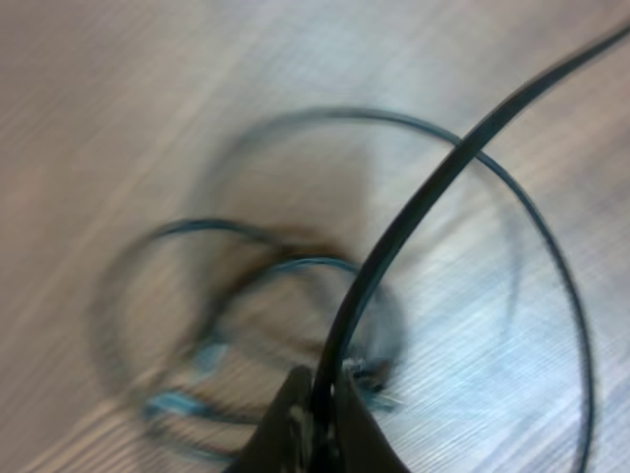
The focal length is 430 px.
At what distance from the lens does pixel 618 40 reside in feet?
0.684

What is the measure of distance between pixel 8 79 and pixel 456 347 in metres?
0.282

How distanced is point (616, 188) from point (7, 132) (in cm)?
32.6

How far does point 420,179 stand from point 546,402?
157 millimetres

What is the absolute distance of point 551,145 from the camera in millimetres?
220

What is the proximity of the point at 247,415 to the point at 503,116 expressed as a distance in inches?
8.78

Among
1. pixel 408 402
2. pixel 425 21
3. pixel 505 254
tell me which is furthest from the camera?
pixel 408 402

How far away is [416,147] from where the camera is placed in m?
0.222

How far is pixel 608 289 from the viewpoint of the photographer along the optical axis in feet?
0.773

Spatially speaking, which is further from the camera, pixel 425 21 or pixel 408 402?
pixel 408 402

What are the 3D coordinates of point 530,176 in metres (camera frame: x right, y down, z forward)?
(0.115, -0.032, 0.224)

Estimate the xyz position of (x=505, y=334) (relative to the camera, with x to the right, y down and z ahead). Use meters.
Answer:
(0.111, 0.057, 0.243)

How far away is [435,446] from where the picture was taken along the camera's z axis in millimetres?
259

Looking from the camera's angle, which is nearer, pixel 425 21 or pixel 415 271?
pixel 425 21

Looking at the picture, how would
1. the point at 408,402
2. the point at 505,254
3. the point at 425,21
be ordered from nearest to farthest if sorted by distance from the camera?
1. the point at 425,21
2. the point at 505,254
3. the point at 408,402

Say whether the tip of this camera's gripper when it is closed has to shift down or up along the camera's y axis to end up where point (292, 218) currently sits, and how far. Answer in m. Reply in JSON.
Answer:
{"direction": "up", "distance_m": 0.044}

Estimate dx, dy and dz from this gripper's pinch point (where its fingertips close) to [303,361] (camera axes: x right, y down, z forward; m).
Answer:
(-0.008, 0.039, 0.154)

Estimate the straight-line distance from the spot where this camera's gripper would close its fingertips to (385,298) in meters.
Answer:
0.150

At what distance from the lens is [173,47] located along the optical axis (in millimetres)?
216

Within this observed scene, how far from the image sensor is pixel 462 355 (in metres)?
0.246

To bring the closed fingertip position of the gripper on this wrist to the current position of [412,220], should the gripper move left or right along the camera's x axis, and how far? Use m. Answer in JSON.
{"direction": "right", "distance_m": 0.051}

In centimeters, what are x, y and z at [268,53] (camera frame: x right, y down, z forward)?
(-2.3, -9.2, 21.5)

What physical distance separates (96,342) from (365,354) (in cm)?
15.7

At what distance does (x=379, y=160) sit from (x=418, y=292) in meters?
0.076

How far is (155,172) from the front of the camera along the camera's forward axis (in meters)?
0.229

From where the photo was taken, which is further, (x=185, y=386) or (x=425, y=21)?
(x=185, y=386)

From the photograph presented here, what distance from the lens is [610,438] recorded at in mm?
255
